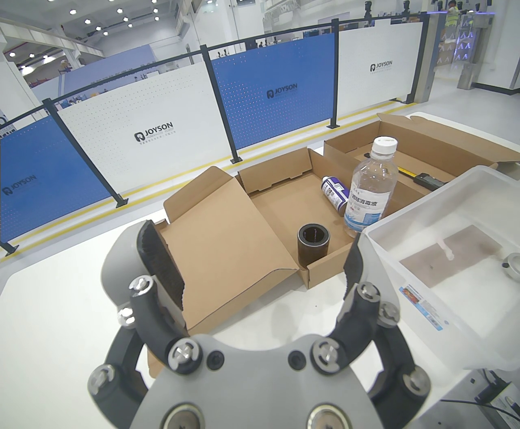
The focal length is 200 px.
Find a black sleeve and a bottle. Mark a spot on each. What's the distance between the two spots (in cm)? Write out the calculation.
Black sleeve: at (313, 243), depth ≈ 29.8 cm
Bottle: at (370, 187), depth ≈ 28.8 cm
Offset across the image ≈ 11.9 cm
Depth offset = 29.8 - 28.8 = 1.0 cm
Total distance = √(offset across the image² + depth offset²) = √(11.9² + 1.0²) = 11.9 cm
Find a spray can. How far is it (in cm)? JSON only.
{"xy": [334, 192], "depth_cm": 41.9}
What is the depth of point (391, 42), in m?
2.246
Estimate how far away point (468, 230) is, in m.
0.337
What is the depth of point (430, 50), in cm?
236.1
